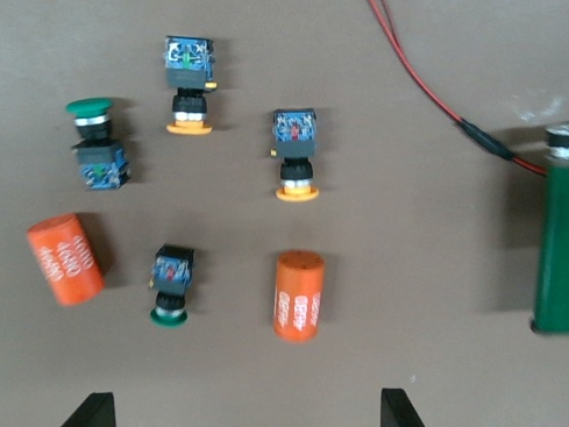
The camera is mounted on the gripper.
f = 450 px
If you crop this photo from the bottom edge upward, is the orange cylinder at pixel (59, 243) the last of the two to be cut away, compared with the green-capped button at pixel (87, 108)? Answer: no
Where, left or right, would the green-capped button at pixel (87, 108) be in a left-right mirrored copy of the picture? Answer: right
